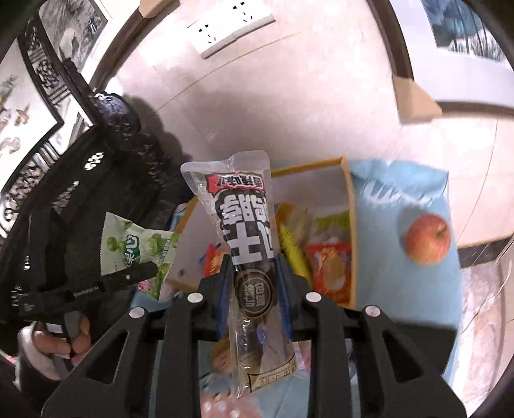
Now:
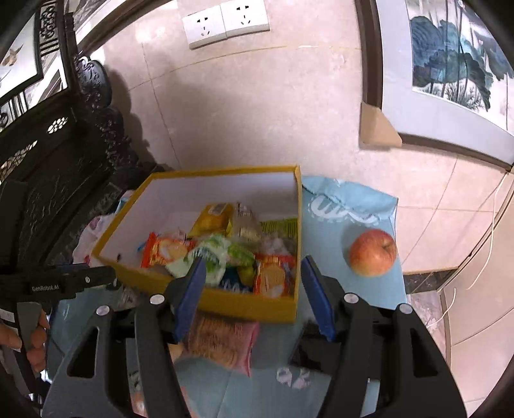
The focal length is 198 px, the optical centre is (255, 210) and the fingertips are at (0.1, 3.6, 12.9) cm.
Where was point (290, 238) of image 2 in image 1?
[346, 230]
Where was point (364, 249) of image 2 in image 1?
[419, 236]
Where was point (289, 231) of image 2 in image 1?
[346, 224]
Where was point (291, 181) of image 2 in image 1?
[340, 173]
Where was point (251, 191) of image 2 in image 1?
[302, 188]
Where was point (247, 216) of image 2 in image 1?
[302, 214]
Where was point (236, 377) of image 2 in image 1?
[298, 376]
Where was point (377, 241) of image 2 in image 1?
[431, 227]
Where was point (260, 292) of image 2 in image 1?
[323, 284]
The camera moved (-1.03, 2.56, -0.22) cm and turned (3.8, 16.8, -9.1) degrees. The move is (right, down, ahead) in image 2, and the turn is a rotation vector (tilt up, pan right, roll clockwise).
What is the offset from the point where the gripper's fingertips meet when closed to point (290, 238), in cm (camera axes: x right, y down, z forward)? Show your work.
Same point in image 1: (346, 230)
Lens distortion: too large to triangulate
Estimated depth ≈ 34.2 cm
Right of the camera = (x - centre x) × depth / focal length = (290 - 255) × 34.2 / 198 = 6.0 cm
Down from the camera = (y - centre y) × depth / focal length = (238 - 210) × 34.2 / 198 = 4.8 cm
From the fingertips = (right, down, depth) - fingertips = (6.0, 4.8, 34.2) - (0.1, 3.6, 12.9) = (5.9, 1.2, 21.3) cm
Would the fingertips close on that exact spot? no
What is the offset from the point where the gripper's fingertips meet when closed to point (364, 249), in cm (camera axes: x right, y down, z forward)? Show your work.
Same point in image 1: (419, 236)
Lens distortion: too large to triangulate
Estimated depth ≈ 25.0 cm
Right of the camera ≈ 15.7 cm
Down from the camera ≈ 5.5 cm
From the fingertips = (right, down, depth) - fingertips = (15.7, 5.5, 25.0) - (0.1, 3.6, 12.9) = (15.6, 1.9, 12.1) cm
Would the fingertips close on that exact spot? no
